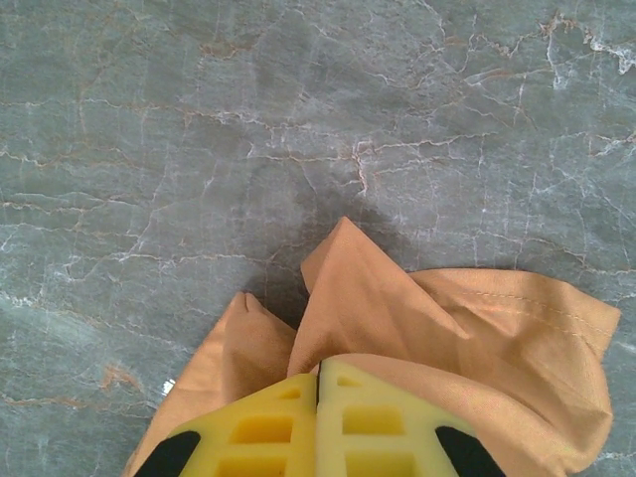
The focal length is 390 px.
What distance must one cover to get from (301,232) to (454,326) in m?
0.073

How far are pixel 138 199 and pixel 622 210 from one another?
0.654 ft

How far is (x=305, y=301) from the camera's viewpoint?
0.166 metres

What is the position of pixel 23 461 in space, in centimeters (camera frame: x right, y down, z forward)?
(-13.4, 10.3, 18.0)

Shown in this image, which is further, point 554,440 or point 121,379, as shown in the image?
point 121,379

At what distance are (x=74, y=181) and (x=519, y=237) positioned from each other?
188 millimetres

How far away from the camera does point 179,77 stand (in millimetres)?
158

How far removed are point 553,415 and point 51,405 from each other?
0.695ft

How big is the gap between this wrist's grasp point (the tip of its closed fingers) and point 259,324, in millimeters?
63

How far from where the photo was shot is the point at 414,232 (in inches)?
6.34

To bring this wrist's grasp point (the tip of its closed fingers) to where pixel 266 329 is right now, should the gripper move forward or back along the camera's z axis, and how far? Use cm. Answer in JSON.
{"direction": "forward", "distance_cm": 5.9}

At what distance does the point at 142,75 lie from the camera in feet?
0.520

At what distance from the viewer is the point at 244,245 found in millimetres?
164

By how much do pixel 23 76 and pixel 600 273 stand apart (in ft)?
0.829

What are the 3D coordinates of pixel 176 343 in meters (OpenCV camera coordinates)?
(-0.060, 0.045, 0.170)

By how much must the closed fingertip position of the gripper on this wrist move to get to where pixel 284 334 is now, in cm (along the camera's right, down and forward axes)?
(-1.2, 0.3, 6.1)

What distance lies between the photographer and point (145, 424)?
0.175 m

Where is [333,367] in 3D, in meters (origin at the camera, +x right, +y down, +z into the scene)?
(0.005, 0.029, 0.090)

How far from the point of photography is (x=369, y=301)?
0.151 metres

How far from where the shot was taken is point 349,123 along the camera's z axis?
157mm

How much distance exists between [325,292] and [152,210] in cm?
8.1

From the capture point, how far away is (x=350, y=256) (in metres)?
0.150

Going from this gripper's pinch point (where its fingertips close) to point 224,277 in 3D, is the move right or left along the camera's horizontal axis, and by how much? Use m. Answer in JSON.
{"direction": "left", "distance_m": 0.039}

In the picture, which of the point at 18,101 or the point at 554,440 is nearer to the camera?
the point at 554,440

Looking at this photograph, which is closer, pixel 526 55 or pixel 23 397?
pixel 526 55
